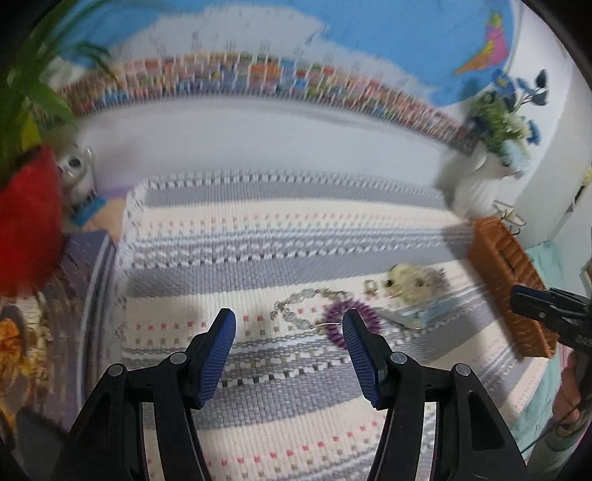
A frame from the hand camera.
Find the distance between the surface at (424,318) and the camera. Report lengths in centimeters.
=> Around 22.7 cm
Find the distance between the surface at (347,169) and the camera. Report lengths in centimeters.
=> Around 35.8 cm
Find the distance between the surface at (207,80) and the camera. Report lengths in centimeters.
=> Around 20.2 cm
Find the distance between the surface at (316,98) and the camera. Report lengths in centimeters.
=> Around 25.3 cm
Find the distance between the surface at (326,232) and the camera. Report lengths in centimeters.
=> Around 28.1 cm
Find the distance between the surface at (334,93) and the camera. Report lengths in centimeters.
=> Around 24.9 cm
